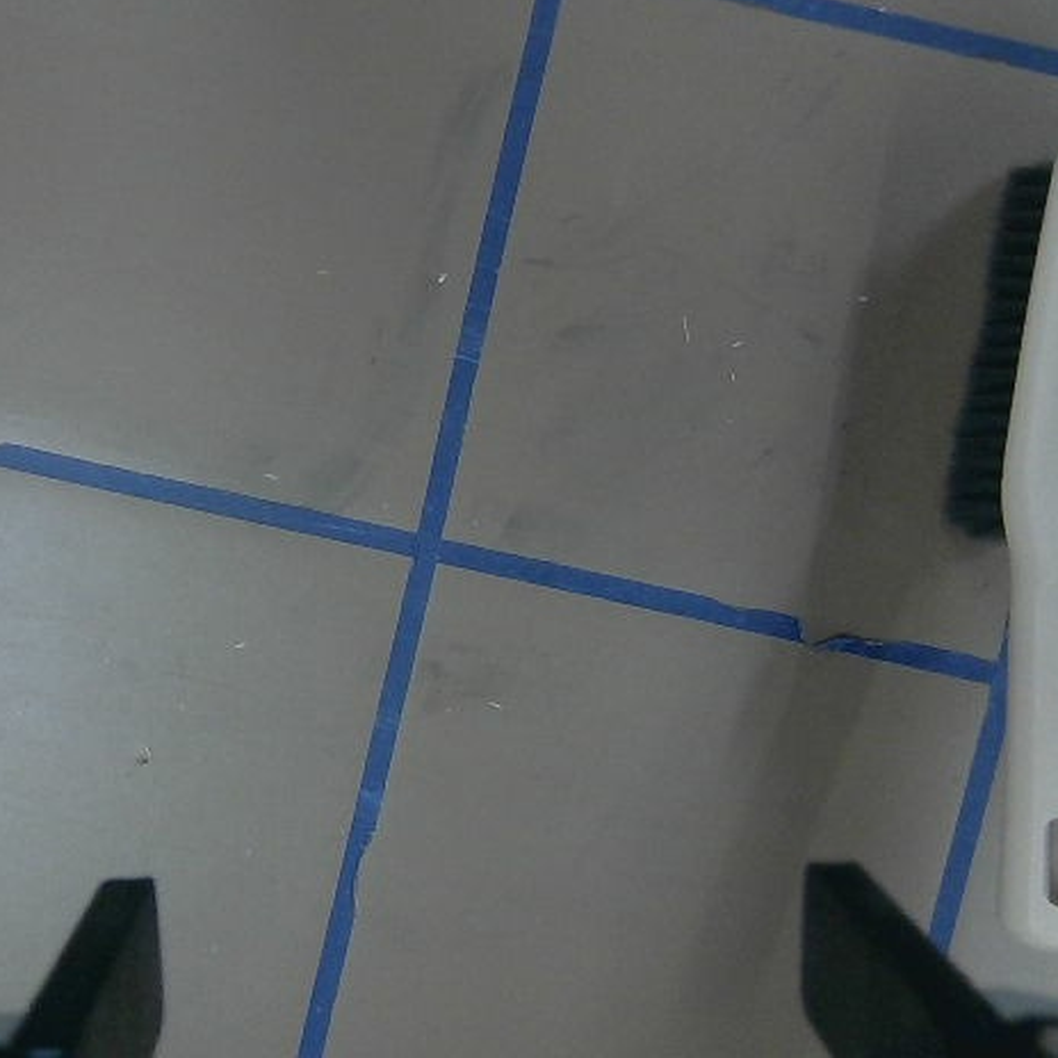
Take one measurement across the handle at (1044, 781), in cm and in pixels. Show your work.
Actual size ≈ 12.1 cm
Opposite edges: (1044, 575), (1044, 947)
Size in pixels = 947 - 575 = 372 px
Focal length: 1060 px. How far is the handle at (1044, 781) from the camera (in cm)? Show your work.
Depth = focal length * actual size / size in pixels = 1060 * 12.1 / 372 = 34.5 cm
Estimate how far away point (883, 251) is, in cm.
41.4
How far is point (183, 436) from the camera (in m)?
0.421
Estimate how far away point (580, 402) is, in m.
0.419
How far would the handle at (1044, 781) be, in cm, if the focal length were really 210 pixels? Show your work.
Depth = focal length * actual size / size in pixels = 210 * 12.1 / 372 = 6.8 cm
